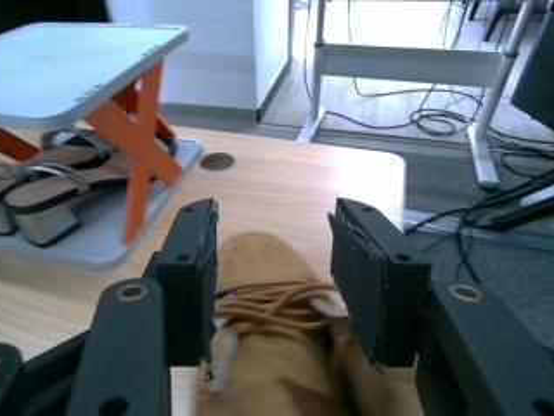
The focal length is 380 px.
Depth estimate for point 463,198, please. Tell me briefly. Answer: Approximately 1.46 m.
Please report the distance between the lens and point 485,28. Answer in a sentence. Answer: It's about 2.96 m away.
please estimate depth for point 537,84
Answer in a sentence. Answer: I'd say 1.64 m.
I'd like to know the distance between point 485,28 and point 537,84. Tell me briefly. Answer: Around 1.64 m.
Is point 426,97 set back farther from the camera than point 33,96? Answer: Yes
